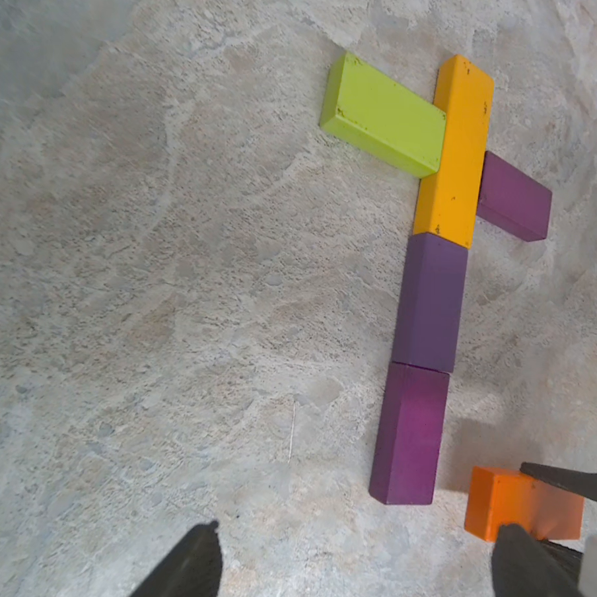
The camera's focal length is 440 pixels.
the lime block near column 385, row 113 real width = 34 mm
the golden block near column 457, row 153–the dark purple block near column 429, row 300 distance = 72 mm
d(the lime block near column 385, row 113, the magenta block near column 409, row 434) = 136 mm
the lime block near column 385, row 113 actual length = 62 mm
